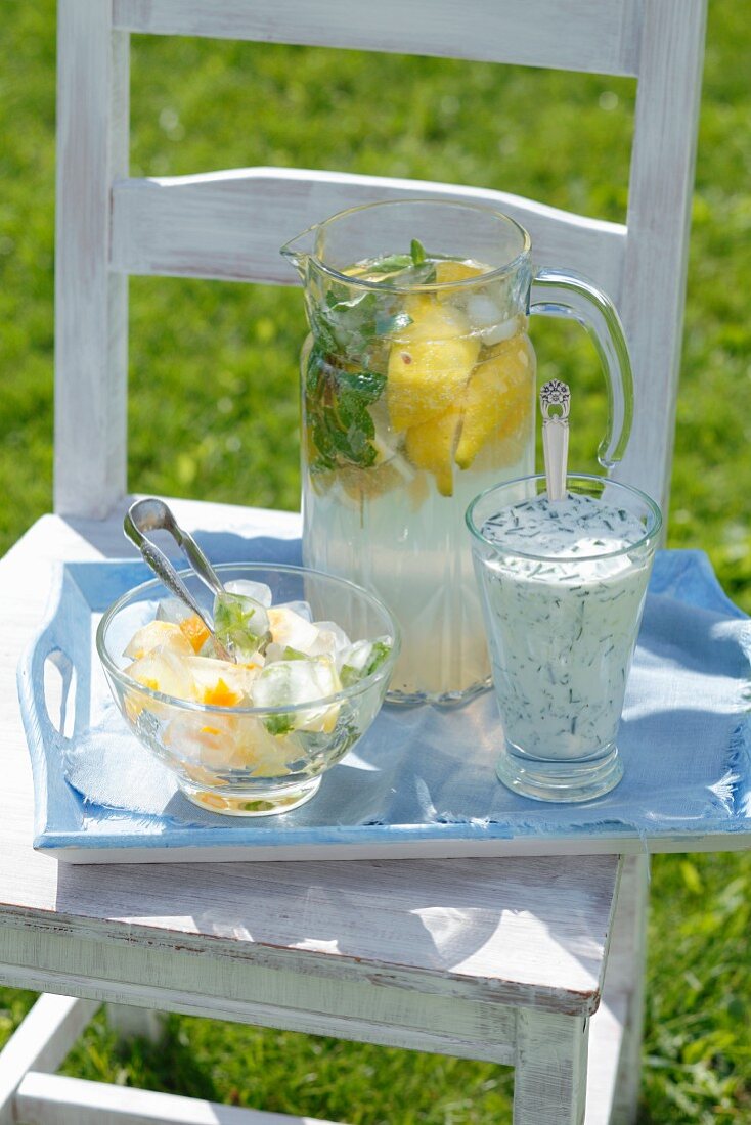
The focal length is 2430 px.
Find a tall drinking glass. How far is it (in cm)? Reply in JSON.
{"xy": [561, 623], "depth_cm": 110.8}
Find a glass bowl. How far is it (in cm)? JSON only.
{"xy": [250, 733], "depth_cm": 110.4}
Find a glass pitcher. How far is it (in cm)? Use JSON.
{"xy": [427, 409], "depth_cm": 117.0}
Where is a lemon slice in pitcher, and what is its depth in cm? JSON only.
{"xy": [428, 362], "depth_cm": 116.4}
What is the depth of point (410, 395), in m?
1.166
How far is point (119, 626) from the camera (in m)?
1.205
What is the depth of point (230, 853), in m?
1.131
